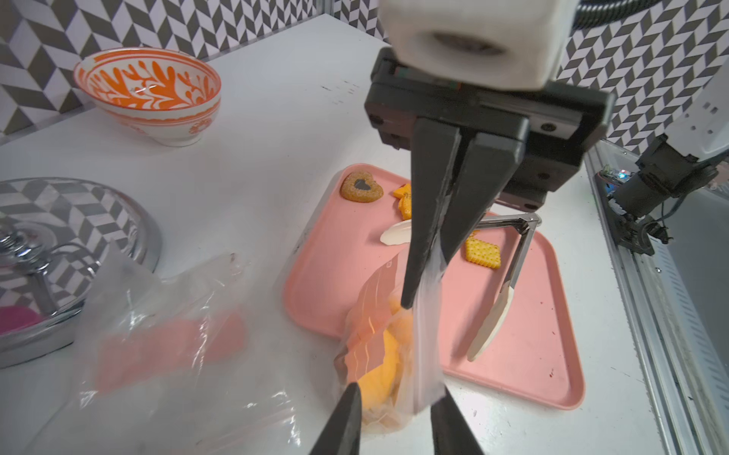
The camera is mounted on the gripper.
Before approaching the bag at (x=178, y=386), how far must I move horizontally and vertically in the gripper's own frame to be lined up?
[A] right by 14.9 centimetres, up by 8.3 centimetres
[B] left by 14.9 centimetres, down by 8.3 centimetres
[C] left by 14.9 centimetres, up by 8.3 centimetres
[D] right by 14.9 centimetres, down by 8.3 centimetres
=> B
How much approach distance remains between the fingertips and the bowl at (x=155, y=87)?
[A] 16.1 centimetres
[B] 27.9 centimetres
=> B
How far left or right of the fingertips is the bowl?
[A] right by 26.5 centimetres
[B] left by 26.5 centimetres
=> B
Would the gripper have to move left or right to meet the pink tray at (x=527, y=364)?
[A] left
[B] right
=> B
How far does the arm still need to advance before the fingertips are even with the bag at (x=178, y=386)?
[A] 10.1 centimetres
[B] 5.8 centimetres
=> B
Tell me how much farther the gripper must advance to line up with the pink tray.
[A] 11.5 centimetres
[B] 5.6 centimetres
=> A
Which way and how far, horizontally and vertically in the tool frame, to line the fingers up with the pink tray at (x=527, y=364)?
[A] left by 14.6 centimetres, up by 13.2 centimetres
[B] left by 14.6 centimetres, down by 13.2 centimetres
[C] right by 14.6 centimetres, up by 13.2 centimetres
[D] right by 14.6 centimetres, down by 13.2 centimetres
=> D
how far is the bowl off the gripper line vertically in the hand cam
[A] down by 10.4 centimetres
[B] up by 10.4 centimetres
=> B
